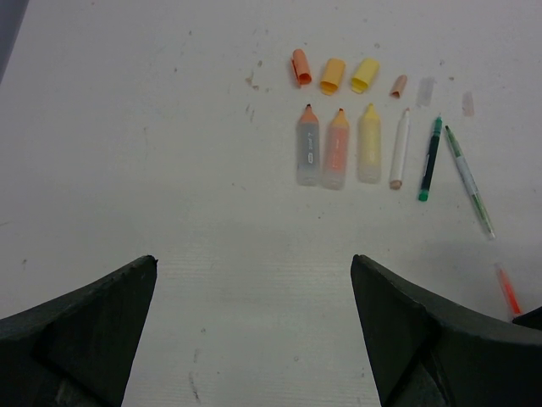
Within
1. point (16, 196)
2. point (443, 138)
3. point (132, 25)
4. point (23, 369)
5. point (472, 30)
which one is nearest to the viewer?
point (23, 369)

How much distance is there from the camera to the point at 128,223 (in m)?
0.346

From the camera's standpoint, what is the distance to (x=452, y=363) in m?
0.069

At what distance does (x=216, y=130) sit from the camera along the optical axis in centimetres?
38.7

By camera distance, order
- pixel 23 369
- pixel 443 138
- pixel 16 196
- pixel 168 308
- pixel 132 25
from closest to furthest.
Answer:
pixel 23 369
pixel 168 308
pixel 16 196
pixel 443 138
pixel 132 25

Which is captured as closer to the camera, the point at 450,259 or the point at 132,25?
the point at 450,259

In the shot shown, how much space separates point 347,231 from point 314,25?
0.291 meters

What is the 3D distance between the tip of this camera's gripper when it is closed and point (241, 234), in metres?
0.204

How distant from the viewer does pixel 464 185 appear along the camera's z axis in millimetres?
385

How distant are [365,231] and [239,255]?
139 mm

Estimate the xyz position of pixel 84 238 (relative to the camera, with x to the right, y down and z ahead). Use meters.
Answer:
(-0.198, 0.034, 0.338)

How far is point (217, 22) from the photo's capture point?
1.442ft

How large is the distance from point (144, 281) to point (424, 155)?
360 millimetres

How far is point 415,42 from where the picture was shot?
450 millimetres

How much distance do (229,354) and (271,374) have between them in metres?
0.044

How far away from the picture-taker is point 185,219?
35.1 centimetres

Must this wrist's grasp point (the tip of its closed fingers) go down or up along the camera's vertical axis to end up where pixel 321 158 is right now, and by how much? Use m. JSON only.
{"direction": "up", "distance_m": 0.079}

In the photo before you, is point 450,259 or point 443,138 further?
point 443,138

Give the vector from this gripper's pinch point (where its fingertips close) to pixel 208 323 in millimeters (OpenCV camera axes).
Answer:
(-58, 90, 172)

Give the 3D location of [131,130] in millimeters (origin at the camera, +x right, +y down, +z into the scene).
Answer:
(-168, -88, 381)

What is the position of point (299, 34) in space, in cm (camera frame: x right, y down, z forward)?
(3.1, -23.1, 44.1)

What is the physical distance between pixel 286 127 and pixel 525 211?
295 millimetres

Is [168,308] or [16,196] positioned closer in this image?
[168,308]

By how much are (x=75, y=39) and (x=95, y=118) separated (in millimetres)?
123

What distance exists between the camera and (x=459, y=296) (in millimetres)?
343

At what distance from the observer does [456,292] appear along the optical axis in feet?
1.130

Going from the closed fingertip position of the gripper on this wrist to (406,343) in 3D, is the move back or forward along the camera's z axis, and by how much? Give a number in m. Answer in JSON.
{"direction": "back", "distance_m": 0.057}
